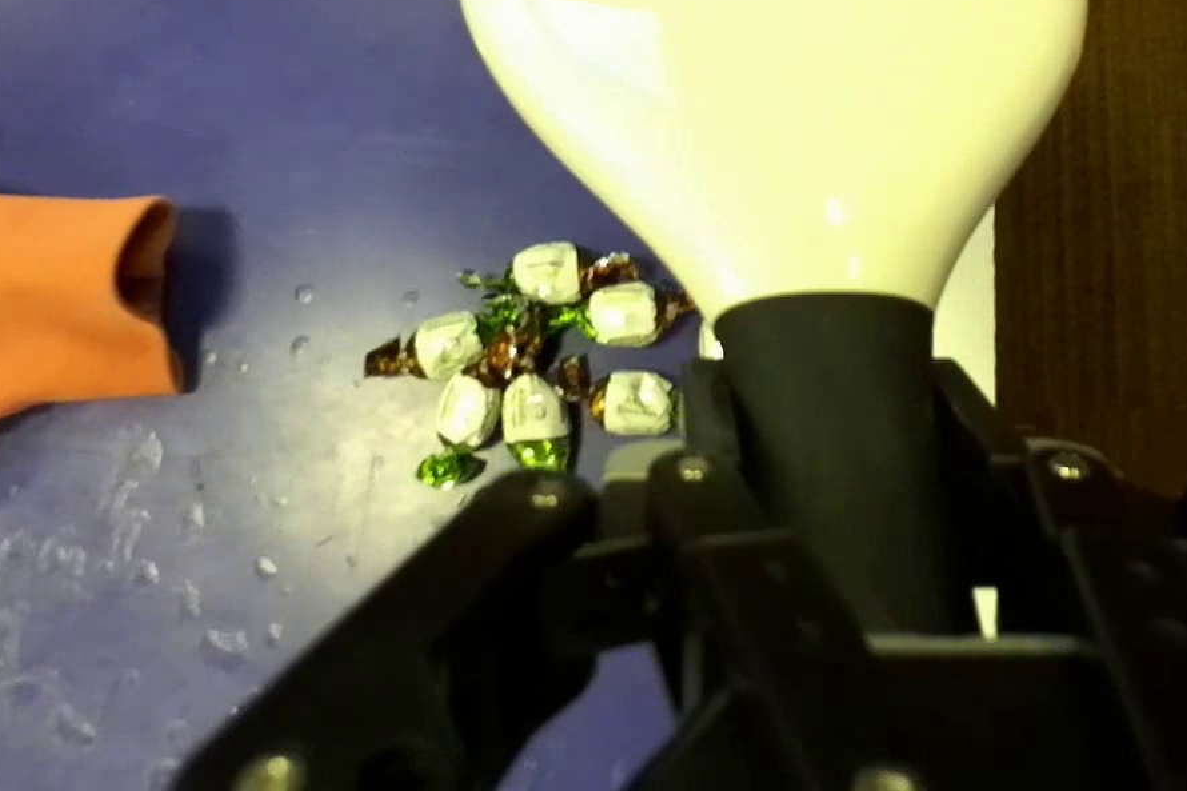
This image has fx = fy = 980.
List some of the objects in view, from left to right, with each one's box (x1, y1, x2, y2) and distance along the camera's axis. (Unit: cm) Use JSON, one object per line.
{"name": "wrapped candy", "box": [364, 311, 484, 380], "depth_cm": 33.0}
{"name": "wrapped candy", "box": [416, 373, 501, 488], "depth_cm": 32.6}
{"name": "wrapped candy", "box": [501, 373, 571, 472], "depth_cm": 32.6}
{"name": "wrapped candy", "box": [508, 241, 640, 305], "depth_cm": 32.8}
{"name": "wrapped candy", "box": [548, 281, 694, 347], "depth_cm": 32.4}

